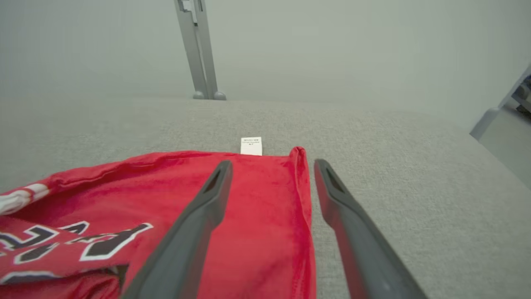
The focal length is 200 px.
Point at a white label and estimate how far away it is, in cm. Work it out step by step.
Location: (251, 142)
Opposite edges: (241, 146), (261, 146)
Size in pixels = 261 - 241 = 20 px
Physical size ≈ 2.6 cm
Depth = focal length * physical size / size in pixels = 200 * 2.6 / 20 = 26.0 cm
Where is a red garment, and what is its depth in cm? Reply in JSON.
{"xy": [94, 223], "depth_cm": 17.7}
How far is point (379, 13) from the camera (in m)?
0.51
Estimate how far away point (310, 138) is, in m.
0.29
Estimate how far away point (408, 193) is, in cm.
22.6
